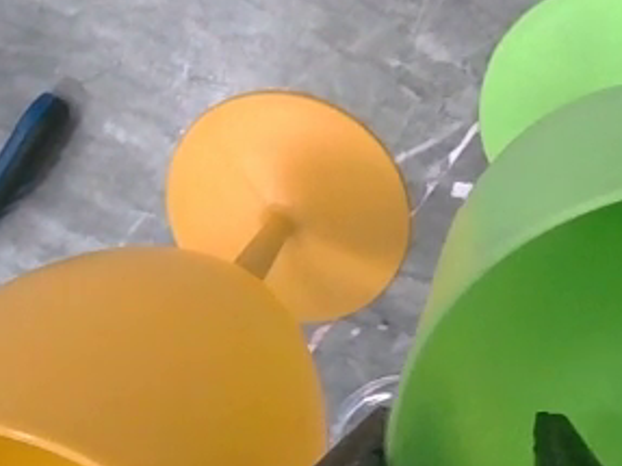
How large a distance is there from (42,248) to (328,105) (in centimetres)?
10.8

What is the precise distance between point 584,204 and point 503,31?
0.551 ft

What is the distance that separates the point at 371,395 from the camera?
0.32 metres

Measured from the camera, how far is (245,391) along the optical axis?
0.531 feet

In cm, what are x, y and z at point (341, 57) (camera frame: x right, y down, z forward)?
(1.0, -4.9, 27.3)

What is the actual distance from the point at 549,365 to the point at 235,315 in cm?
6.0

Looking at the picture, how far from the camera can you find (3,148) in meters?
0.30

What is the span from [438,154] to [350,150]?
2.6cm

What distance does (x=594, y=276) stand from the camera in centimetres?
18.1

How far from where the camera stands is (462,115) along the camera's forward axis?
271mm

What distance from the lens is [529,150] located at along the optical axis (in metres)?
0.14

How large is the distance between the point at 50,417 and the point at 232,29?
164 mm

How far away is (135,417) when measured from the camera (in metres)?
0.14

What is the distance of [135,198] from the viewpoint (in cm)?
30.7

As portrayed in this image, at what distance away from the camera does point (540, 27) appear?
0.25 m

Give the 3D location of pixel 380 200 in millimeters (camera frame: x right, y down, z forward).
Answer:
(22, -10, 284)

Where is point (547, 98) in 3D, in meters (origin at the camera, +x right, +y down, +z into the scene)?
(0.067, -0.038, 0.261)

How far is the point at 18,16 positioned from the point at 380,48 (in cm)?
10.3
